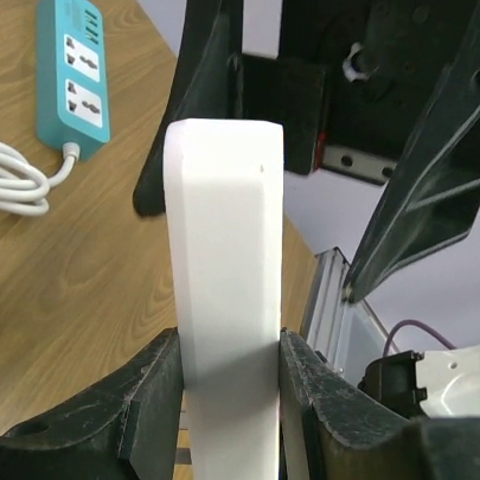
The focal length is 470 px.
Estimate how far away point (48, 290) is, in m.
0.331
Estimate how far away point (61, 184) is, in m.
0.373
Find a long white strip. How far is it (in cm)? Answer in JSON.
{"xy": [224, 164], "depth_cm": 11.2}
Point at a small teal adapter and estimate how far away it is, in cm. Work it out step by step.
Position in the image: (71, 72)
Edges: (37, 77), (106, 77)
Size in pixels = 106 - 37 = 69 px
Actual size ≈ 5.7 cm
Distance = focal length × actual size / size in pixels = 470 × 5.7 / 69 = 38.8 cm
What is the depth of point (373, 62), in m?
0.182
